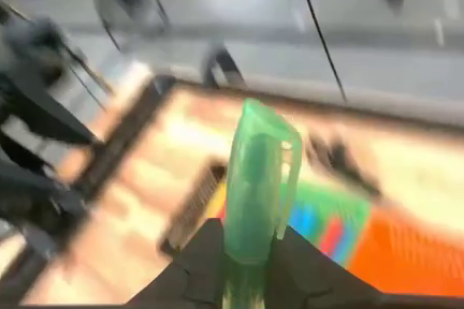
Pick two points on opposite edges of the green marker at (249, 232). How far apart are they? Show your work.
Real span ≈ 1.5 cm
Edge pixels: (223, 228), (281, 238)
Span in pixels = √((281 - 223)² + (238 - 228)²) = 59 px
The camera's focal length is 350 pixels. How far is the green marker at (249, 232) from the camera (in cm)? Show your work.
Distance from the camera = focal length · real span / span in pixels = 350 · 1.5 / 59 = 8.9 cm
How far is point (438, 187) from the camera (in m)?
0.398
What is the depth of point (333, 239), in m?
0.410
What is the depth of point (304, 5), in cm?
207.3
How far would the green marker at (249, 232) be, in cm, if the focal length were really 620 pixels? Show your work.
Distance from the camera = focal length · real span / span in pixels = 620 · 1.5 / 59 = 15.8 cm
